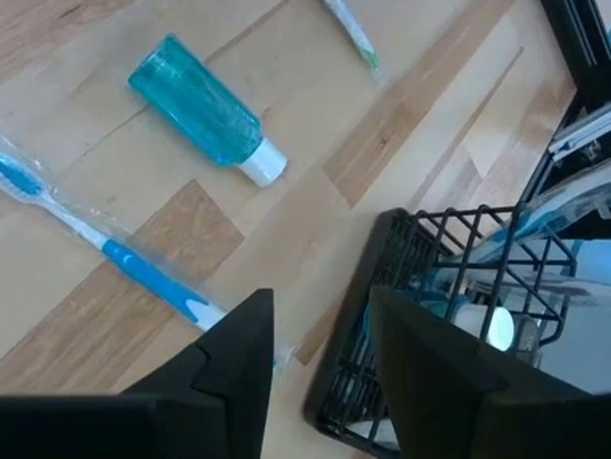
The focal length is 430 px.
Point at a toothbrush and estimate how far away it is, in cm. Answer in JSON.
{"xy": [18, 181], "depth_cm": 18.1}
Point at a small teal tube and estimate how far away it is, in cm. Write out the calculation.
Position in the image: (181, 88)
Edges: (148, 56), (273, 181)
Span in pixels = sqrt((273 - 148)**2 + (181 - 56)**2) = 177 px
True span ~ 8.9 cm
Distance from the camera = focal length * true span / span in pixels = 430 * 8.9 / 177 = 21.6 cm
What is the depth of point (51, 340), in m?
0.195
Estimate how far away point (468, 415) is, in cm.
6.0
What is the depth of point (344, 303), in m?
0.294
